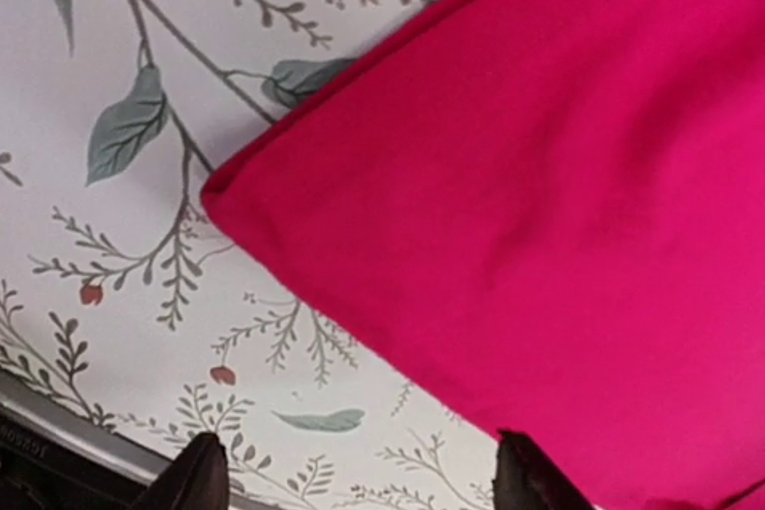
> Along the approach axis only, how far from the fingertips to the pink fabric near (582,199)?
Approximately 0.050m.
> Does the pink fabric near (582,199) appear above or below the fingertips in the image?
The pink fabric near (582,199) appears above the fingertips in the image.
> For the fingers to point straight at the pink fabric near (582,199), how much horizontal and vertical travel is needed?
Shift it 0.054m to the right and 0.029m up.
